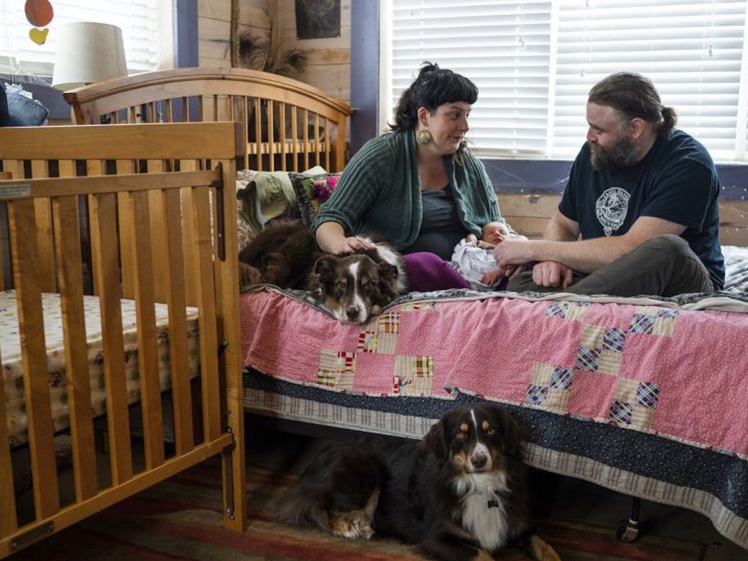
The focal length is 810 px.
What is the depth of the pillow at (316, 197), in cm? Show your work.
Edges: (309, 174), (309, 225)
Real span ≈ 19.1 cm
Span in pixels = 225 − 174 = 51 px
Depth = focal length × real span / span in pixels = 810 × 19.1 / 51 = 303.4 cm
